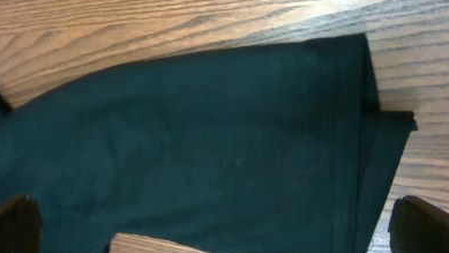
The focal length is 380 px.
Estimate the distance from the camera to the black garment at [222, 150].
Answer: Approximately 33.8 cm.
How far does the black garment at [222, 150] sit to either side of the jaws?
Answer: Right: 0.5 cm.
